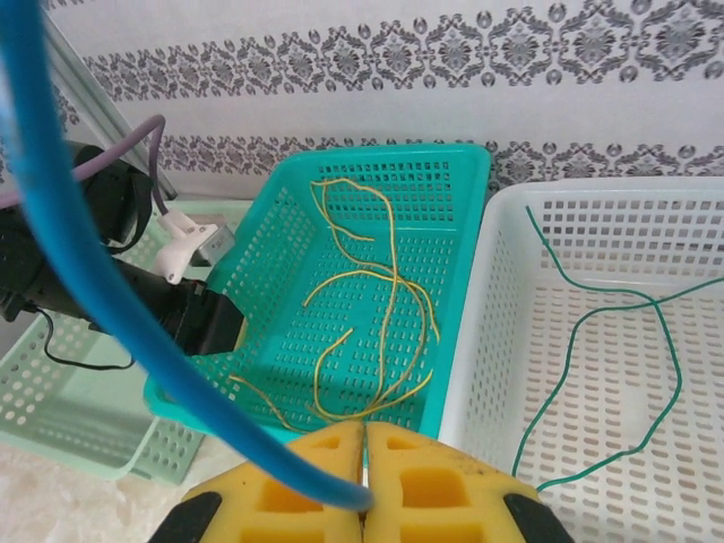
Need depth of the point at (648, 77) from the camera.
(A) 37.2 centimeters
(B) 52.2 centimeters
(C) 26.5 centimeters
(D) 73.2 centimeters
(A)
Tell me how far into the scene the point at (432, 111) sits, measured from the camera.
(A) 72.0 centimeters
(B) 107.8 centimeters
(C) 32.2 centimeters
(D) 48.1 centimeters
(D)
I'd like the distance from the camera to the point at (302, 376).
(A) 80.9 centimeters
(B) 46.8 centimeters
(B)
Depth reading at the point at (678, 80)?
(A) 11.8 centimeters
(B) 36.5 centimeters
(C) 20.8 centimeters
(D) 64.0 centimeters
(B)
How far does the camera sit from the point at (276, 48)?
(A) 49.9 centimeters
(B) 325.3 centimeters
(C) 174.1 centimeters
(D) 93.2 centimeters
(A)
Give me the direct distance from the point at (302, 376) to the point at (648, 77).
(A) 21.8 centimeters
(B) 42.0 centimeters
(B)
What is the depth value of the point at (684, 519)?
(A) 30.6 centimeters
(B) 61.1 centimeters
(A)
